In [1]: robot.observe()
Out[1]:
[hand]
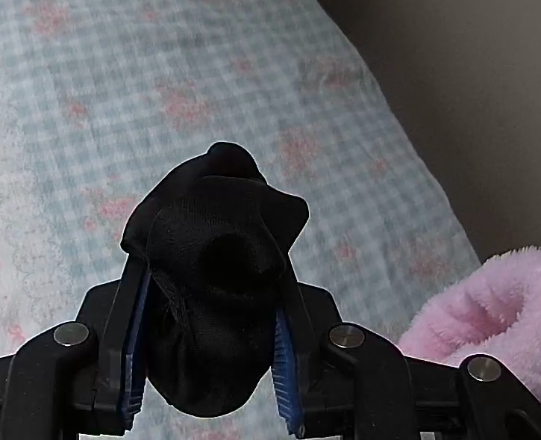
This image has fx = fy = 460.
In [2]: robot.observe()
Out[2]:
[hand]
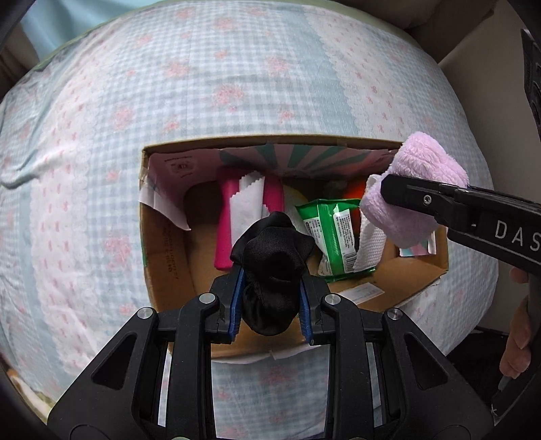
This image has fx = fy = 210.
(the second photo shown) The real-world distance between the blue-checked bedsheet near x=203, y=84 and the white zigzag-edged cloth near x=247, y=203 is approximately 219 mm.
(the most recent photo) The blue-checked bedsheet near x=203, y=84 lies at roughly 266 mm from the camera.
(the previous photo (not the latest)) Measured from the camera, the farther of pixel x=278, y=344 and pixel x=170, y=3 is pixel x=170, y=3.
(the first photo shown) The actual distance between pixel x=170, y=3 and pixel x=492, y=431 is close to 456 mm.
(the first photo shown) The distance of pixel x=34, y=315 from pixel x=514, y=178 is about 567 mm.
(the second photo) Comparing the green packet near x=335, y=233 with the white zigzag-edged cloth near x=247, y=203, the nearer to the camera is the white zigzag-edged cloth.
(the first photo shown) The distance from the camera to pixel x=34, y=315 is 304 mm.
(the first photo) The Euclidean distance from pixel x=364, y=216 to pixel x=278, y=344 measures 340 mm.
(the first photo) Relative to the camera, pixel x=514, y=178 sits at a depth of 552 mm.
